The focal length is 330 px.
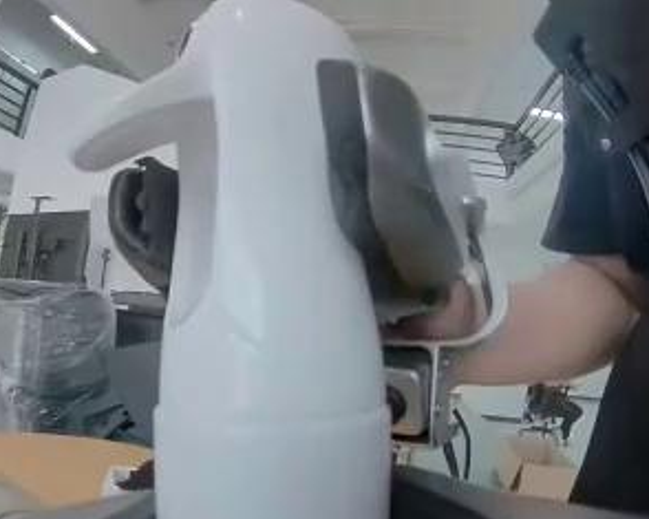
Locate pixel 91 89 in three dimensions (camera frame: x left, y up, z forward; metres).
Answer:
(3.101, 2.497, 3.759)

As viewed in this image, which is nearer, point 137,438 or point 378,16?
point 137,438

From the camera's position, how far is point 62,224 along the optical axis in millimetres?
2953

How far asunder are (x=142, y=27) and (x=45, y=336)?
8.060 meters

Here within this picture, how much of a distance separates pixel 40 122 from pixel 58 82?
2.288ft

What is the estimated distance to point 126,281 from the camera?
10.526 feet

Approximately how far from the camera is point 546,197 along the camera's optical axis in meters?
4.192

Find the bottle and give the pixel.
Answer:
(270, 480)

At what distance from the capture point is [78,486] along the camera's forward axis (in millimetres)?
512

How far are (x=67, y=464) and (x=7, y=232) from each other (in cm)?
397.5

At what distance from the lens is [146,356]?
1.157m

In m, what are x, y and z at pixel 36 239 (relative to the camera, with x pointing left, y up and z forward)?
(3.101, 0.320, 2.838)

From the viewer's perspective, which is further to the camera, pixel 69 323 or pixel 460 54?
pixel 460 54

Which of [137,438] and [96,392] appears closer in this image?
[137,438]

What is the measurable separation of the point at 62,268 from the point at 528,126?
22.680 ft

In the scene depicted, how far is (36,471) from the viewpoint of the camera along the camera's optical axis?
0.506 metres

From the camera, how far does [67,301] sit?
1.315 meters

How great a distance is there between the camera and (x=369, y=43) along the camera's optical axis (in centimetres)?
726.1
